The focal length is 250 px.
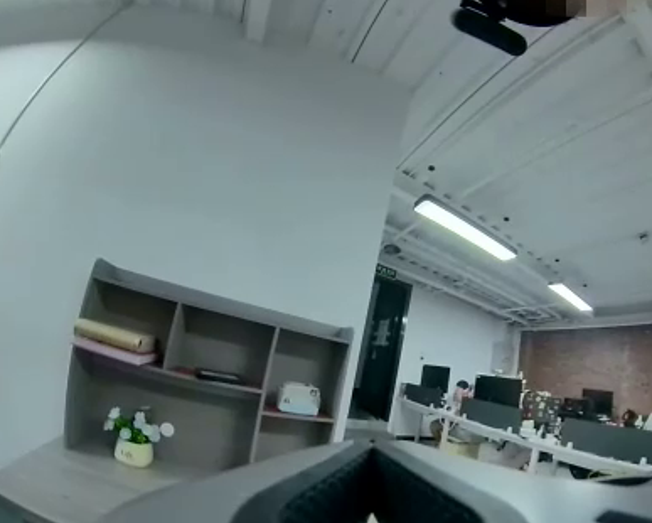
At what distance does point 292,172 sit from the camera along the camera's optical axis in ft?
3.328

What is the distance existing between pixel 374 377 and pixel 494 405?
202.1cm

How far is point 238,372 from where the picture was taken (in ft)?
2.464

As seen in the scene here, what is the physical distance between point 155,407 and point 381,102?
1.669 metres

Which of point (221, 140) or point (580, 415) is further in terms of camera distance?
point (580, 415)

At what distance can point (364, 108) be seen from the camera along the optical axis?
49.13 inches

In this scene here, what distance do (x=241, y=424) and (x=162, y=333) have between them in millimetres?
379

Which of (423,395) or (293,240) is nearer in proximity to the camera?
(293,240)

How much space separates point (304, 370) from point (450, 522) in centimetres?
82.5

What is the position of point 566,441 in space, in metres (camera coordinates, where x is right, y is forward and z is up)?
(1.713, 1.007, -1.207)

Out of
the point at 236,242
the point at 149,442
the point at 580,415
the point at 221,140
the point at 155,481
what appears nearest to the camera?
the point at 155,481

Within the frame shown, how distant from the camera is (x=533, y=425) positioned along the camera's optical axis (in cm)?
138.3

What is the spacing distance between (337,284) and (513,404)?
2053mm

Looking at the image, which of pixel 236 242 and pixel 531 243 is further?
pixel 531 243

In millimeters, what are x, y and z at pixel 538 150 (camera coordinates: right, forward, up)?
(1418, 1406, 865)

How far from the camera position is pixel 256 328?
80.8 cm

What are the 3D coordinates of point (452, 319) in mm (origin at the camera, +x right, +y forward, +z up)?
(2047, 3707, -893)

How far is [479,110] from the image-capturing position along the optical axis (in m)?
1.388

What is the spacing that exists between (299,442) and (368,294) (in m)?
0.605

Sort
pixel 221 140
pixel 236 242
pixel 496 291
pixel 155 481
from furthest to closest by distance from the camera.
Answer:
1. pixel 496 291
2. pixel 221 140
3. pixel 236 242
4. pixel 155 481

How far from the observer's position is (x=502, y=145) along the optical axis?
60.10 inches

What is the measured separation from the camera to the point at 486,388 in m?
1.973

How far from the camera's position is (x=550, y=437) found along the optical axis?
3.958 feet
